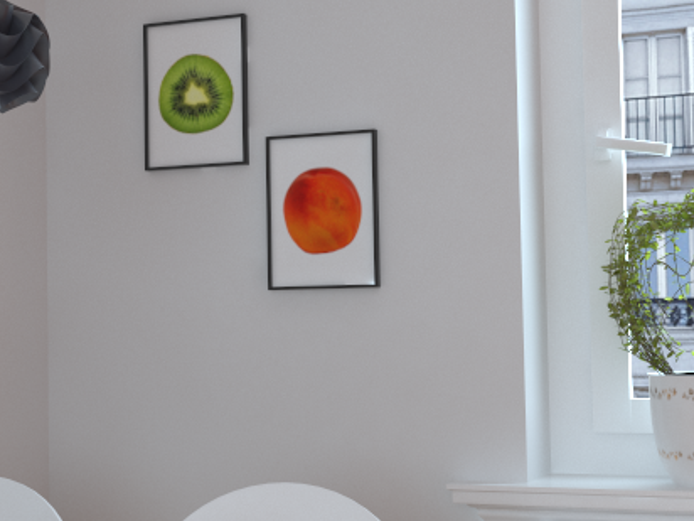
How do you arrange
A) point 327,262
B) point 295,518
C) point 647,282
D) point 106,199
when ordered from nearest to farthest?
point 295,518, point 647,282, point 327,262, point 106,199

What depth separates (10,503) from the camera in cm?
253

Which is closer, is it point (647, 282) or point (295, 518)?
point (295, 518)

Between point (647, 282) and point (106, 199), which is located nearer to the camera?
point (647, 282)

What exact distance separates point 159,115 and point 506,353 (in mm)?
925

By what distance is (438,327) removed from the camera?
2993mm

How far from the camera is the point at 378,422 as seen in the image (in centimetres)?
304

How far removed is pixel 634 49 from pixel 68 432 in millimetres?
1475

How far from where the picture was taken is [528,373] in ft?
9.68

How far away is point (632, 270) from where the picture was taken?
286 cm

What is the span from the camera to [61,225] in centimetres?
334

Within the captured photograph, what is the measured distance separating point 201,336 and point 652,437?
0.96m

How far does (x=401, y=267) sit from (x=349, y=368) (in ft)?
0.77

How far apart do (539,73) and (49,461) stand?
1373 millimetres

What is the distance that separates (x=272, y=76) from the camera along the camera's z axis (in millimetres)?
3148

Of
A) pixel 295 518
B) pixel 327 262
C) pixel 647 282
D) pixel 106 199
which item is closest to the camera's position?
pixel 295 518

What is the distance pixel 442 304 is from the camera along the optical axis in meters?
2.99

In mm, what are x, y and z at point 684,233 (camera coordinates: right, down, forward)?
(669, -54, 2985)

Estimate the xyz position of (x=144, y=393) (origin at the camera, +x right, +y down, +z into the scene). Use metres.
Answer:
(-0.44, 0.29, 3.24)

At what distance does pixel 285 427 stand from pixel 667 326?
805 millimetres

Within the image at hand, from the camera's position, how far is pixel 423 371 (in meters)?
3.00

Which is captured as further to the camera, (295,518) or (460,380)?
(460,380)

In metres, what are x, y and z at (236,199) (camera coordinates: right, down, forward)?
(-0.24, -0.13, 3.17)
